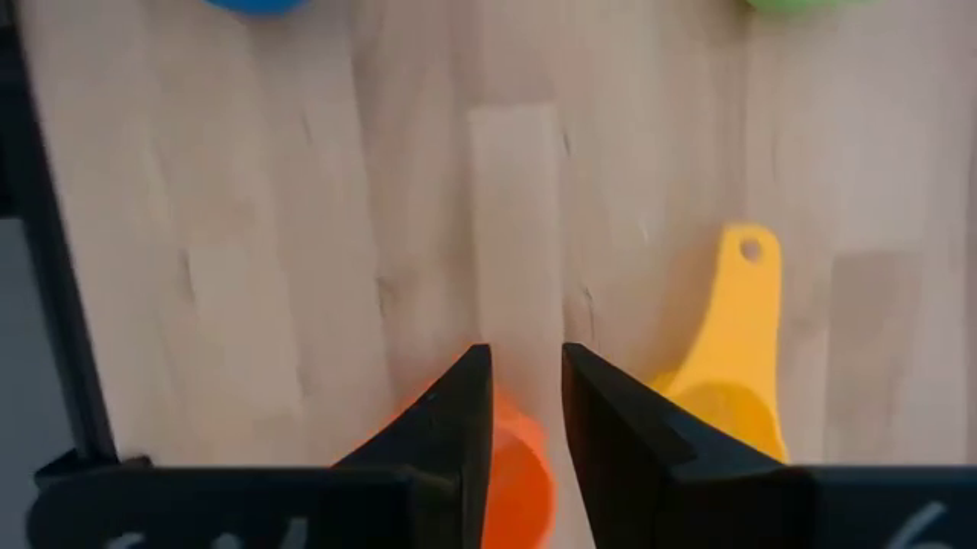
tool tip to the yellow cup at (730,380), distance please
I need it in centimeters.
15.8cm.
Along the approach direction, how far must the gripper still advance to reach the orange cup at (516,473)? I need it in centimeters.
9.8cm.
